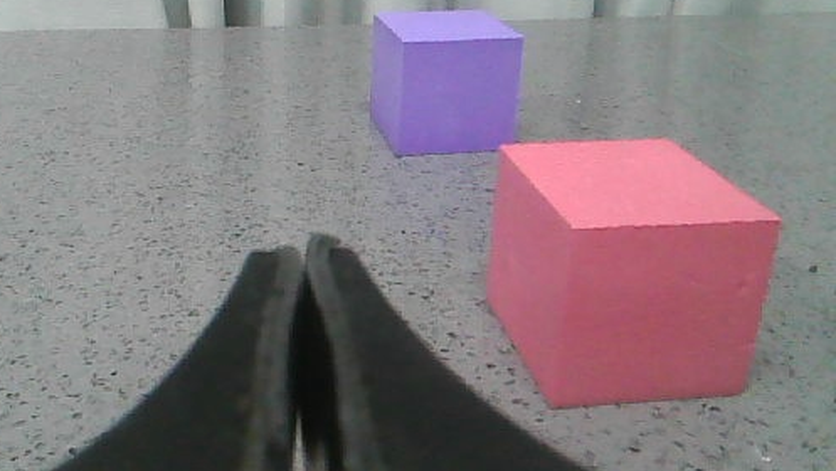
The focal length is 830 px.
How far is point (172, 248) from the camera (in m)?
0.331
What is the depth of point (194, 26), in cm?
65.1
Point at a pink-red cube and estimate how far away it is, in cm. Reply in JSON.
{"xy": [631, 263], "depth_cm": 23.2}
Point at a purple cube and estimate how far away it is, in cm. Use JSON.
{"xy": [444, 66], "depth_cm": 40.3}
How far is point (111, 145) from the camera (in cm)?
43.0
